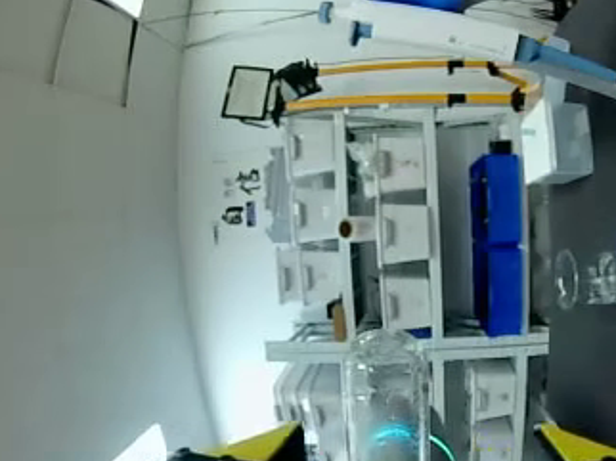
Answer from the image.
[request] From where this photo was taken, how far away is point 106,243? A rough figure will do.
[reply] Looks like 205 cm.
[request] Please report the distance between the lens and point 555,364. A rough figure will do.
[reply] The depth is 59 cm.
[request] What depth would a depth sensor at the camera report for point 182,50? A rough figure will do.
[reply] I'd say 274 cm.
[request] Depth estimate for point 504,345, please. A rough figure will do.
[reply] Its depth is about 169 cm.
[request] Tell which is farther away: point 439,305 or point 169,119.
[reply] Point 169,119 is deeper.
